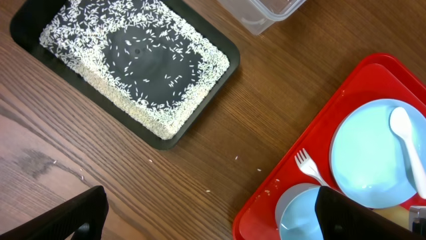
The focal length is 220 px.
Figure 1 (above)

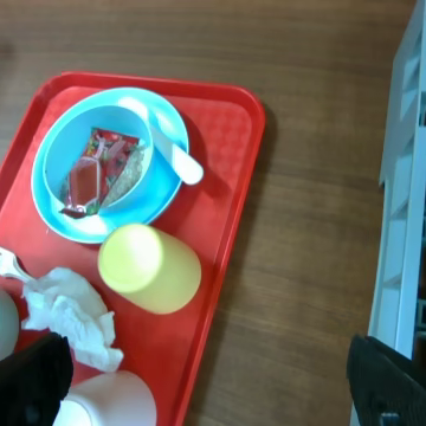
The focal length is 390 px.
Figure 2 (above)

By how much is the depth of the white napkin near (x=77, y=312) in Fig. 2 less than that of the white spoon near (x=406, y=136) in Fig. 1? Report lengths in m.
0.052 metres

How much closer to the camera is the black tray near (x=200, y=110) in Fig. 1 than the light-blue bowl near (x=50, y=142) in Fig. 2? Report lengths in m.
0.101 metres

